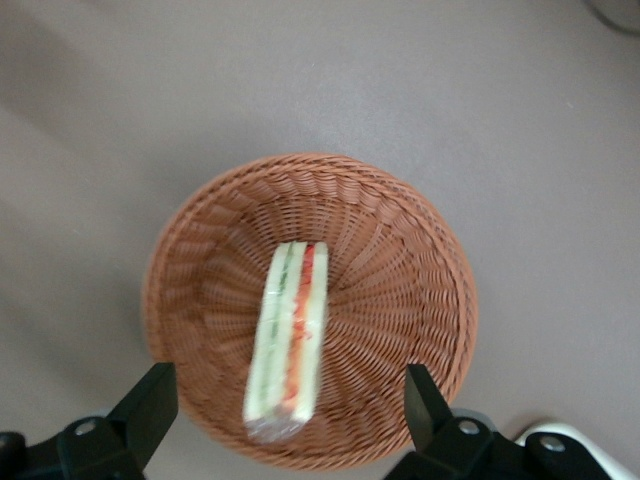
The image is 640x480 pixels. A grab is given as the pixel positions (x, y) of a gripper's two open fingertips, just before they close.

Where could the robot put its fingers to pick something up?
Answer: [[238, 337], [341, 353]]

